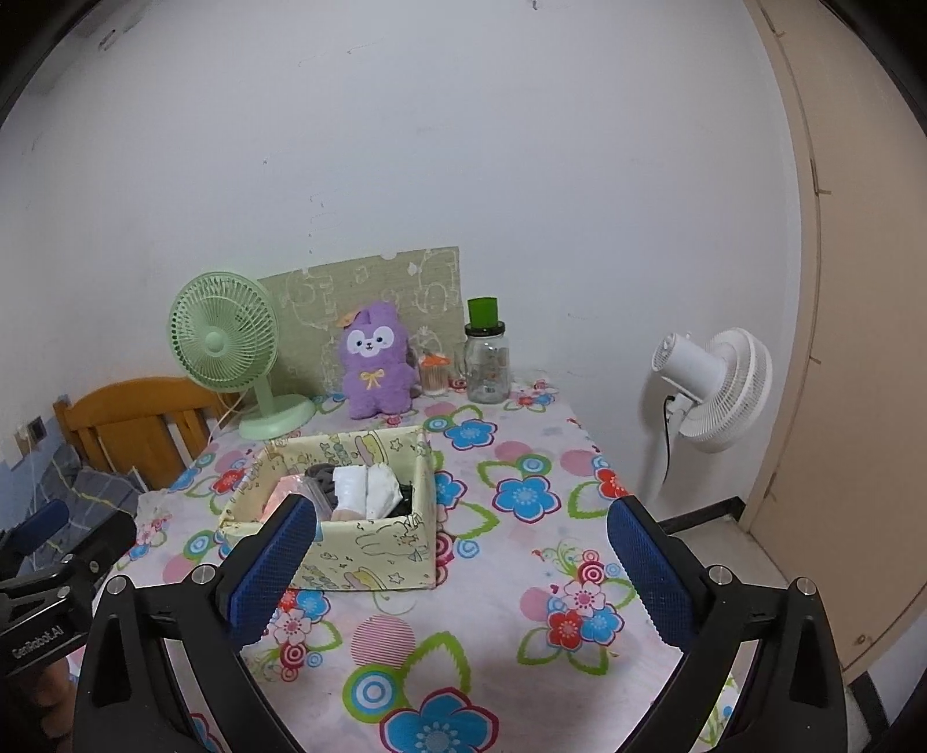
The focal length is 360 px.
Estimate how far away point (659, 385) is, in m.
0.824
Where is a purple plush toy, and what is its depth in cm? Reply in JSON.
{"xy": [378, 383], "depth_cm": 62.5}
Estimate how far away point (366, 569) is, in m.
0.281
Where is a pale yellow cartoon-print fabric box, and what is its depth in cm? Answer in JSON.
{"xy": [358, 555], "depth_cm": 27.2}
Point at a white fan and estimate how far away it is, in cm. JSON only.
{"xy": [722, 380], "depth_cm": 59.9}
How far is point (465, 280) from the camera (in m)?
0.698
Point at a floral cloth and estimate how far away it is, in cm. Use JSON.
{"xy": [532, 647], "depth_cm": 23.5}
